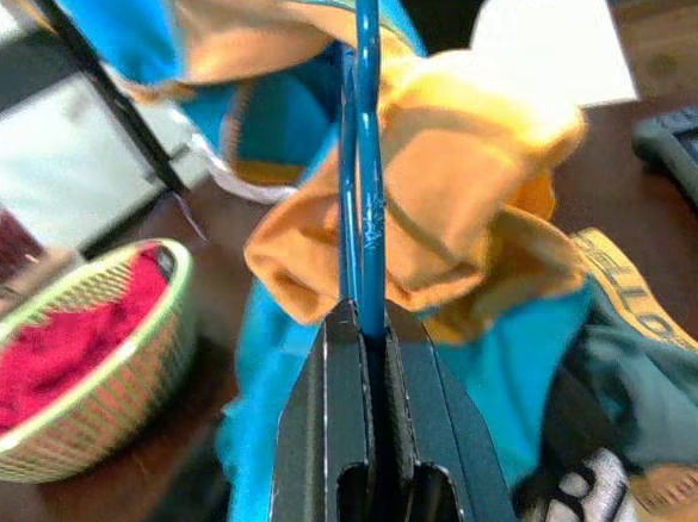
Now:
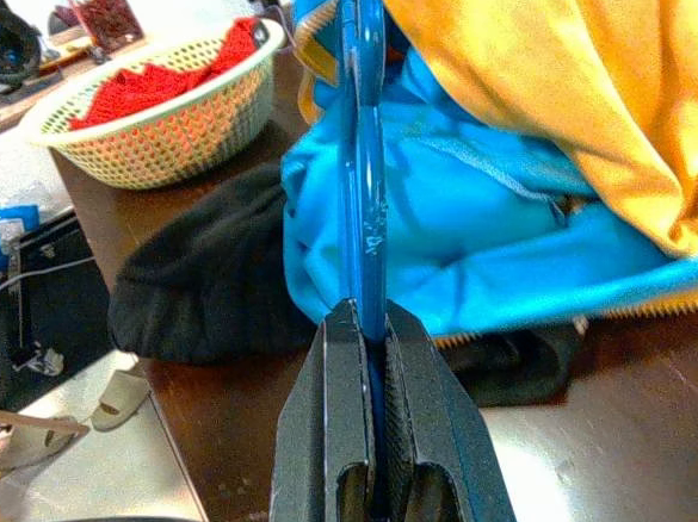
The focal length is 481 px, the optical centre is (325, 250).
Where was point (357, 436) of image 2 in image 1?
on the gripper
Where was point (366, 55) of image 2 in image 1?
moved
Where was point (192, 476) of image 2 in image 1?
out of view
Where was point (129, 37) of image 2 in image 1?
[28, 256]
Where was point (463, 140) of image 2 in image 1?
hidden
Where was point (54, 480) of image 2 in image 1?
out of view
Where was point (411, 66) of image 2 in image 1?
hidden
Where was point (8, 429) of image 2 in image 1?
out of view
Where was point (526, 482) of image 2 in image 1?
out of view
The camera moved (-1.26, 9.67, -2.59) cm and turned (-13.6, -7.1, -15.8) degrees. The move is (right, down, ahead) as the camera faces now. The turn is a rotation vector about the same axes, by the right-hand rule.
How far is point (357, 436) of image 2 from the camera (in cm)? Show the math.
Match in image 1: it moves with the camera, so can't triangulate
Estimated depth ≈ 6.7 cm
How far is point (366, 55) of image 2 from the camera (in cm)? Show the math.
Match in image 1: it moved, so can't triangulate
Estimated depth ≈ 8.8 cm
